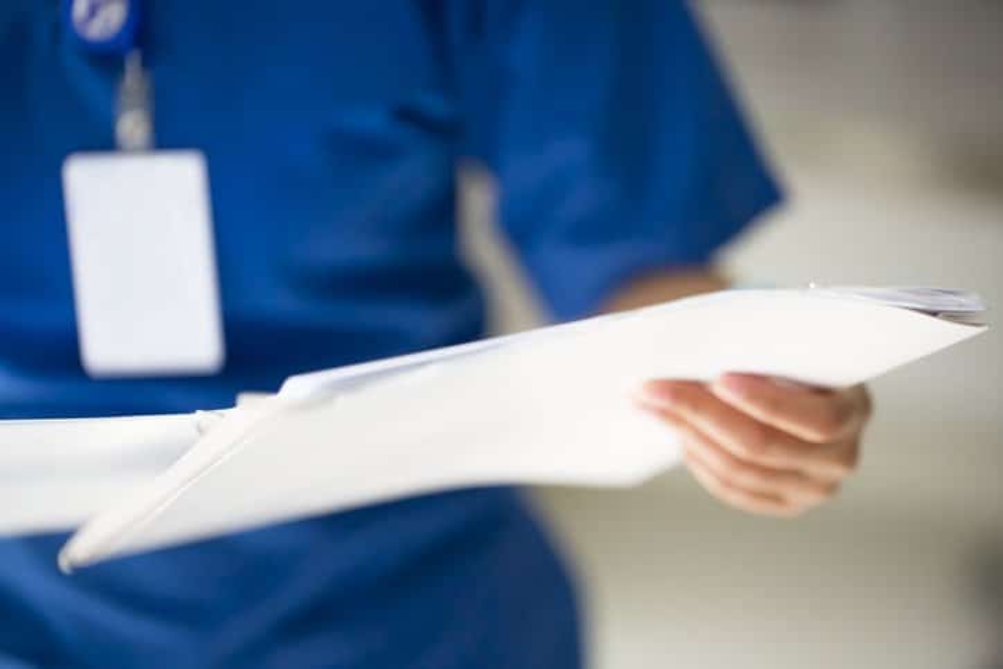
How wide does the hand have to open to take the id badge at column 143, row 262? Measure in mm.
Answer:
54mm.
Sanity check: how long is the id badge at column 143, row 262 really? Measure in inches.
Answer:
3.4in.
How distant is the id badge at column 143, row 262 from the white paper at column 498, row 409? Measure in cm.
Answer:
16.4cm.
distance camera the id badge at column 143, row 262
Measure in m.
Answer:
0.699m.
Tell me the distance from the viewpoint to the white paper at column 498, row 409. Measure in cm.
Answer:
62.6cm.
